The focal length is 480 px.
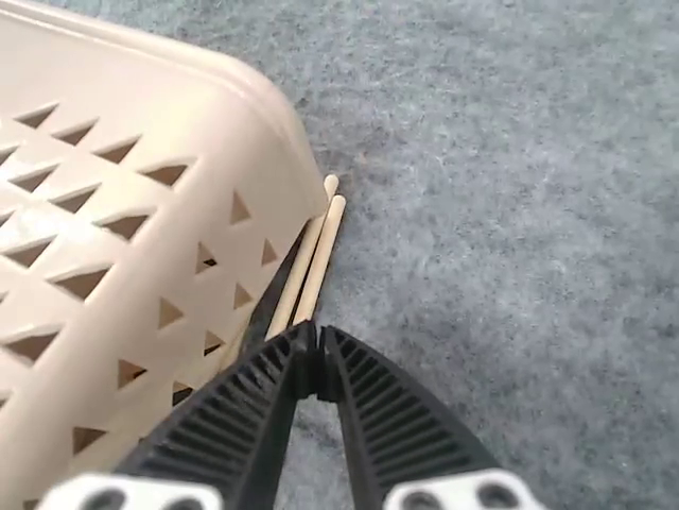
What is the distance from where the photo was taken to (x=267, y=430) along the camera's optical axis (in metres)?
0.093

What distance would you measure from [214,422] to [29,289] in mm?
54

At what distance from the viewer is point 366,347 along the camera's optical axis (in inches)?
4.59

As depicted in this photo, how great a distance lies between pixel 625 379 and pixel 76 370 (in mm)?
149

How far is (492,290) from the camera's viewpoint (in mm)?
163

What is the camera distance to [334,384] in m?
0.113

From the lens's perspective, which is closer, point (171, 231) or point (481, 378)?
point (171, 231)

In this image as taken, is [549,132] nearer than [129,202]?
No

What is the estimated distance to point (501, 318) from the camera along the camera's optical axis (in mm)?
159

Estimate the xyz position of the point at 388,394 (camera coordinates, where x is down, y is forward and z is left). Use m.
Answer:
(0.029, 0.100, -0.008)

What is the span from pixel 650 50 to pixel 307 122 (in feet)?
0.471

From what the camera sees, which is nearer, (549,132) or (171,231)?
(171,231)

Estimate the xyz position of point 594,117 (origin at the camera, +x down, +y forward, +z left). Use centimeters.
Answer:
(-5.3, 18.5, -9.4)

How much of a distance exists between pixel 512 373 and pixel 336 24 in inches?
6.99

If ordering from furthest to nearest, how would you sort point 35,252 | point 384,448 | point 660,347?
point 660,347
point 35,252
point 384,448

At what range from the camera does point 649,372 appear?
14.5 centimetres

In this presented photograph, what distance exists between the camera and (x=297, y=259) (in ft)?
0.582

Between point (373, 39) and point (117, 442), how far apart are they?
0.632 feet

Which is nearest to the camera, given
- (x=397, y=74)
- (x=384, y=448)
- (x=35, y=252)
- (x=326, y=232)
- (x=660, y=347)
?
(x=384, y=448)

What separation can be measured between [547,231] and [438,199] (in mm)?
40

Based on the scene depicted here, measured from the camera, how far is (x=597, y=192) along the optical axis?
0.562 feet

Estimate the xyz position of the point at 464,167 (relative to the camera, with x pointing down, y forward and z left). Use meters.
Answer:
(-0.034, 0.185, -0.044)

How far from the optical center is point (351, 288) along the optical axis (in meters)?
0.172
